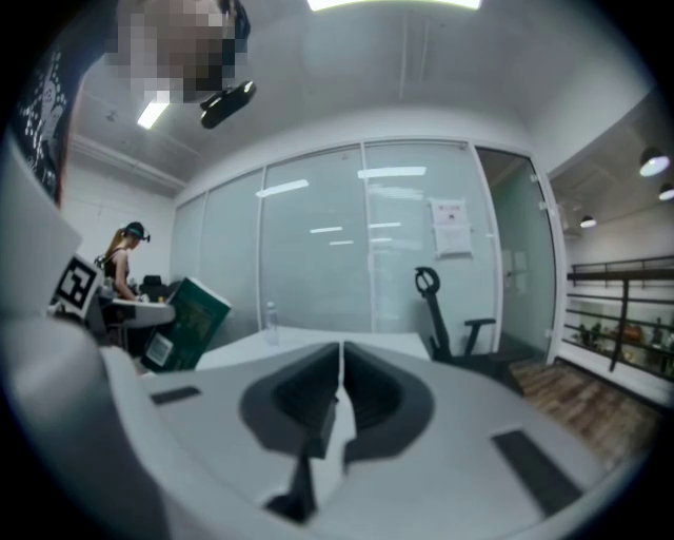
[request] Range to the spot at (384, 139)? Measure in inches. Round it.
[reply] 49 inches
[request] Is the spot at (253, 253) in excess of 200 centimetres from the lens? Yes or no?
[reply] no
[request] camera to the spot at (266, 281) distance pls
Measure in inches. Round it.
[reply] 57 inches
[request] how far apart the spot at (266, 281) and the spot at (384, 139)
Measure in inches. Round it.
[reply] 70 inches
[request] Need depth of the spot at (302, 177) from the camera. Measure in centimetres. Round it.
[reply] 143 centimetres
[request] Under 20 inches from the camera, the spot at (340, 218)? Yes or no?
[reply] no
